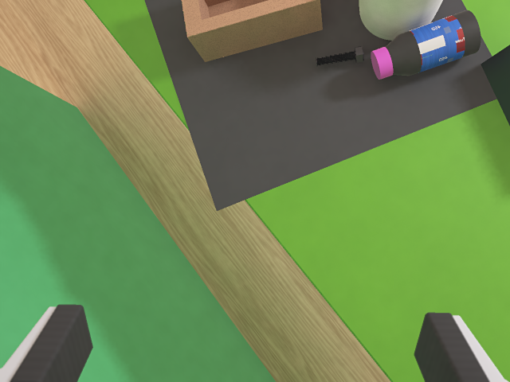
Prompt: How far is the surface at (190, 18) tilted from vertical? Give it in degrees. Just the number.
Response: 90

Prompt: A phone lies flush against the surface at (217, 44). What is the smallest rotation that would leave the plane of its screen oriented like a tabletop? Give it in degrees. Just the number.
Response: 90

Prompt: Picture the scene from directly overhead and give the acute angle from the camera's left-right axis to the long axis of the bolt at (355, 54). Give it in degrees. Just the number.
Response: 5

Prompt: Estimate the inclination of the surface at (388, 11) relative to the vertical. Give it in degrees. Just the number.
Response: 1

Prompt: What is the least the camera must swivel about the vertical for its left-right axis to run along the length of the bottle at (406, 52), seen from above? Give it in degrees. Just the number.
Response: 16

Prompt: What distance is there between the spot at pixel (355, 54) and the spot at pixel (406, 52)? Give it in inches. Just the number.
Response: 2.2

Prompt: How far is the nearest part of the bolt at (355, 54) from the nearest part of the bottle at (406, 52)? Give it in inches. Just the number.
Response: 0.3

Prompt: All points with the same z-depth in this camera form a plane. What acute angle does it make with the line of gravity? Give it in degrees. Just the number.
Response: 75

